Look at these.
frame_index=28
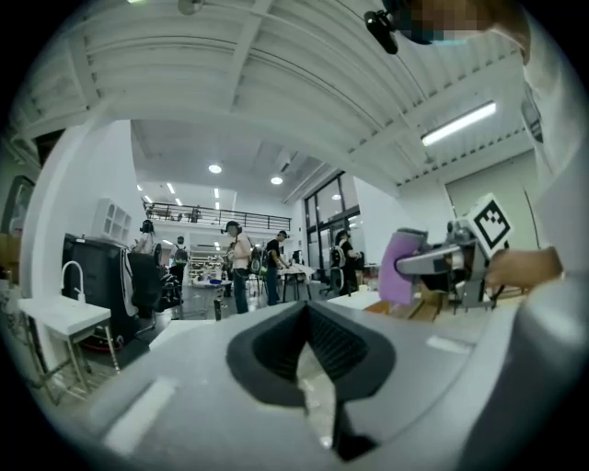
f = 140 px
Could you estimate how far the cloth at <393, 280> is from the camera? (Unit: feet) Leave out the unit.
0.7

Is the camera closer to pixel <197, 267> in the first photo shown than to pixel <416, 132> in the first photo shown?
nope

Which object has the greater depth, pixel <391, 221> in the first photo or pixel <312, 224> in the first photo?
pixel <312, 224> in the first photo

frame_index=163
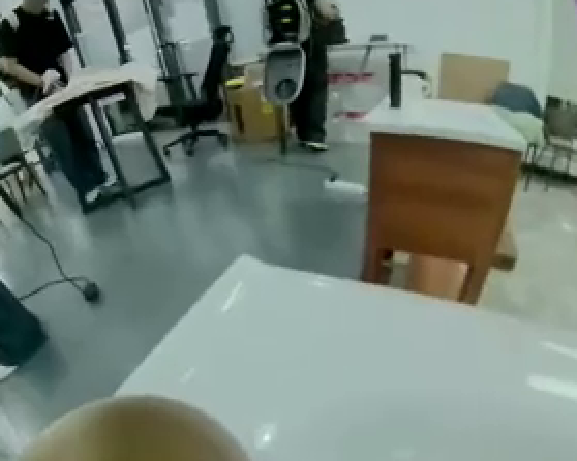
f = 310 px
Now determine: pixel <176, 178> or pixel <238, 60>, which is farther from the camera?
pixel <238, 60>

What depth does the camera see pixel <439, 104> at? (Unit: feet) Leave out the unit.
3.9

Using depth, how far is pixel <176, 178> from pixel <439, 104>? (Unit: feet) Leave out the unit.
5.9

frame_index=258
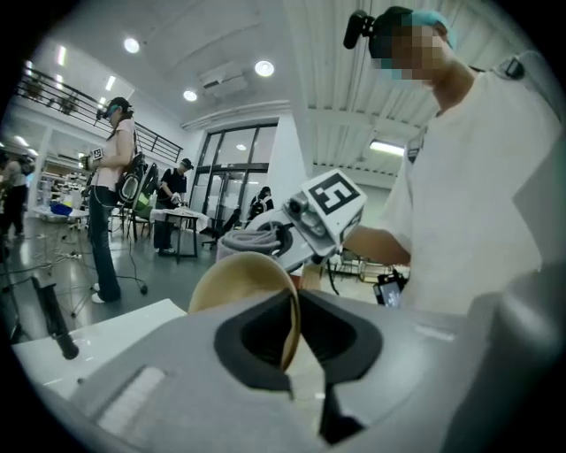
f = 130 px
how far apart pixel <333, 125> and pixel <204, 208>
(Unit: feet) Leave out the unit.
16.6

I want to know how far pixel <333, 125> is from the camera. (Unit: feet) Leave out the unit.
6.4

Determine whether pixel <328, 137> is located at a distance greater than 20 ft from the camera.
nope

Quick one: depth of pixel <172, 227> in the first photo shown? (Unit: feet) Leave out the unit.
16.5

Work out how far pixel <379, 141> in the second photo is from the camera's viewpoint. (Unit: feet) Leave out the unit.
2.9

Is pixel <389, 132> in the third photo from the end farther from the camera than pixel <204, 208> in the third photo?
nope

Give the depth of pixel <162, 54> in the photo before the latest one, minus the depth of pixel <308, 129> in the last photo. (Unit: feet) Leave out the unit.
7.4

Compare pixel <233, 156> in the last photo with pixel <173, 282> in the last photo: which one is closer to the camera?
pixel <173, 282> in the last photo

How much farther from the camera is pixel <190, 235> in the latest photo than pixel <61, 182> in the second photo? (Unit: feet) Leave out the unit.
2.2

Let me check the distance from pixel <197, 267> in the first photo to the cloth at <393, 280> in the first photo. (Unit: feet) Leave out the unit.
24.1

